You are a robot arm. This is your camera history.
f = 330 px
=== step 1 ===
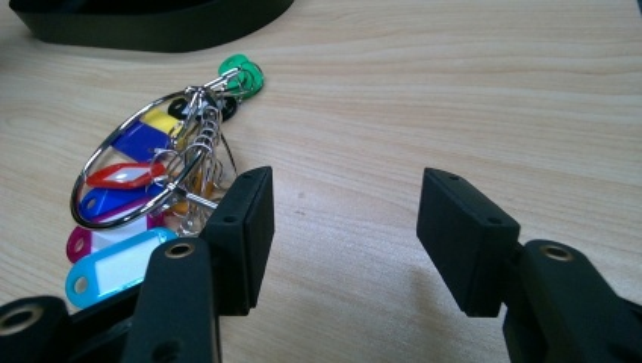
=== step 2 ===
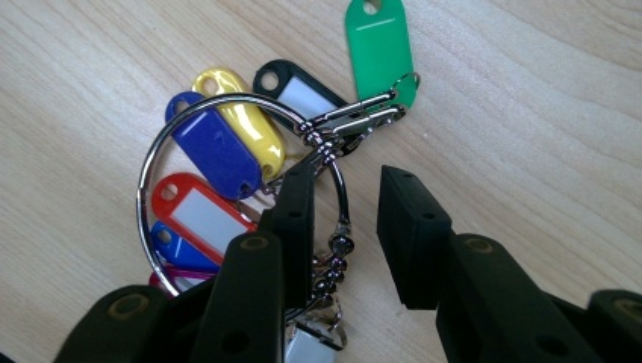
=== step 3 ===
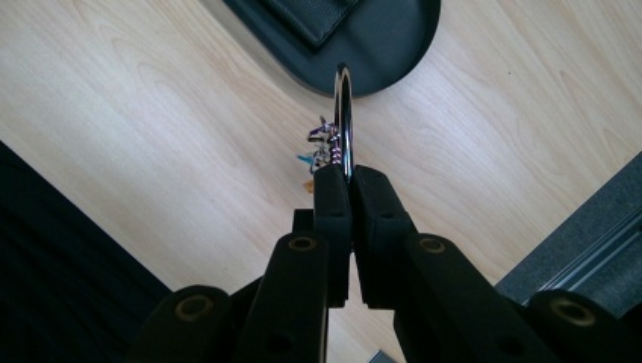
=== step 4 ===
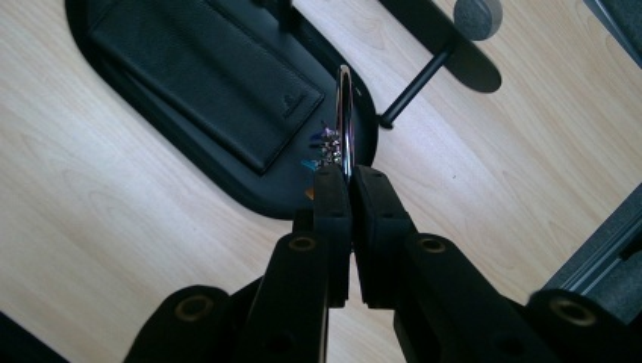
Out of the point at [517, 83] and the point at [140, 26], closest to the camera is the point at [140, 26].
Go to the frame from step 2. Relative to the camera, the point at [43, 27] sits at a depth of 12.8 centimeters.
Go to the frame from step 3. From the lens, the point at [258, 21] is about 29.5 centimeters away.
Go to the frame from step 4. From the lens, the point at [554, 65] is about 32.9 centimeters away.
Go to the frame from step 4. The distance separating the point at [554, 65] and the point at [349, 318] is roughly 32.9 centimeters.
